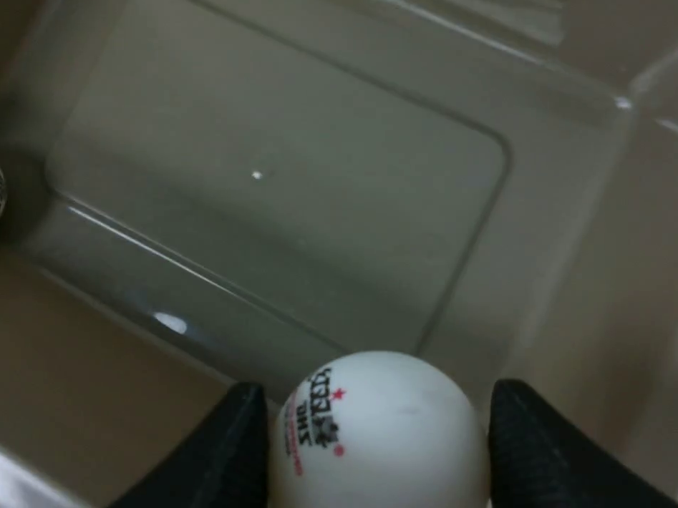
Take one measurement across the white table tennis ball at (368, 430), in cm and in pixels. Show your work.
Actual size: about 3.5 cm
Endpoints: (273, 430), (482, 430)
Size in the image = 482 - 273 = 209 px
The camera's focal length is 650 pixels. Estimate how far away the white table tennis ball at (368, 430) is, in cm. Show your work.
Depth = focal length * actual size / size in the image = 650 * 3.5 / 209 = 10.9 cm
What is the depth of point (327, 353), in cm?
24.2
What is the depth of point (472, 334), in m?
0.234
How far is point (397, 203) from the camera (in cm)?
24.4
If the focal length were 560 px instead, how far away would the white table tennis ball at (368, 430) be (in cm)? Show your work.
Depth = focal length * actual size / size in the image = 560 * 3.5 / 209 = 9.4 cm
